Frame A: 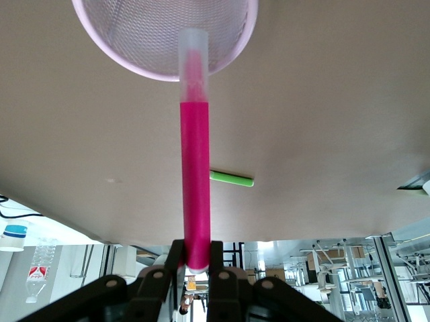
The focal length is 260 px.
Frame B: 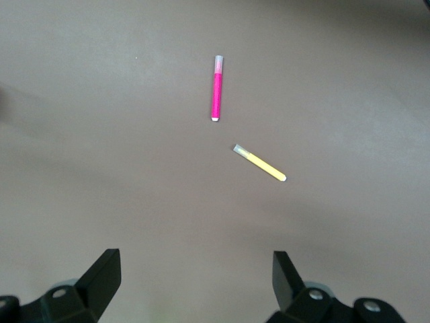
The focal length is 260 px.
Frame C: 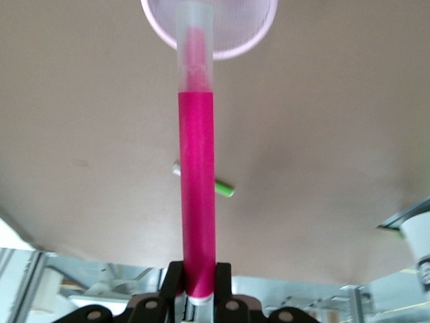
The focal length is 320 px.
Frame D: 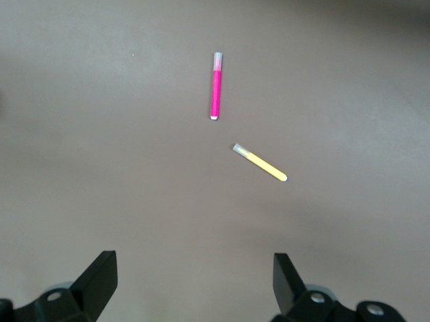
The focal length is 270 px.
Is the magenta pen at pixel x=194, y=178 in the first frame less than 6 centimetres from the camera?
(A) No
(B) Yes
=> (A) No
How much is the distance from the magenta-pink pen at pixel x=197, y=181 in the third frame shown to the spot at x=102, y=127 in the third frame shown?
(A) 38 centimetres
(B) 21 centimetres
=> (A) 38 centimetres
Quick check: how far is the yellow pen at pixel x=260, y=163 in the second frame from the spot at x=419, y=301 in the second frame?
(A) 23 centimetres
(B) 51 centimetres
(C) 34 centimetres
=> (B) 51 centimetres
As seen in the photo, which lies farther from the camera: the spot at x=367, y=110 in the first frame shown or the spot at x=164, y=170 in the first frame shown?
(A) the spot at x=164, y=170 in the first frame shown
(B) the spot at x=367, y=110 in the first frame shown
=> (A) the spot at x=164, y=170 in the first frame shown
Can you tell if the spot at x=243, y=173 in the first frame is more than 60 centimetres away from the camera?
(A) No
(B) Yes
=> (A) No
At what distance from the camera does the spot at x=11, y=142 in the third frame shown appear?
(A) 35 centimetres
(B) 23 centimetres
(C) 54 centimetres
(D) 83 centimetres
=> (C) 54 centimetres
